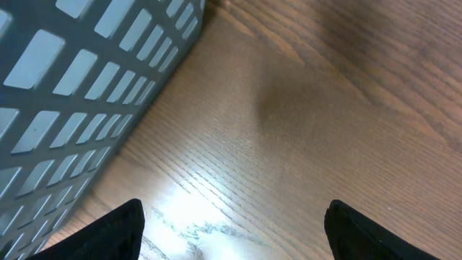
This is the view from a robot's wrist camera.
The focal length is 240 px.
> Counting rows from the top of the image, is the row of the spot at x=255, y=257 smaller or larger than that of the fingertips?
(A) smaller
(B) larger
(B) larger
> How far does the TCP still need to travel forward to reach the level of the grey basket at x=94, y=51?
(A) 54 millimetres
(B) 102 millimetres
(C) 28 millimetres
(A) 54 millimetres
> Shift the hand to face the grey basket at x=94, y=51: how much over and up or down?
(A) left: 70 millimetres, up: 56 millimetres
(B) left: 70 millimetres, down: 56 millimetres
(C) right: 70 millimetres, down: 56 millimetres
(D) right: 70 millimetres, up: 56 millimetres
(A) left: 70 millimetres, up: 56 millimetres
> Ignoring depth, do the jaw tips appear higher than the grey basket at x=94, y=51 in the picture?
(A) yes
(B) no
(B) no
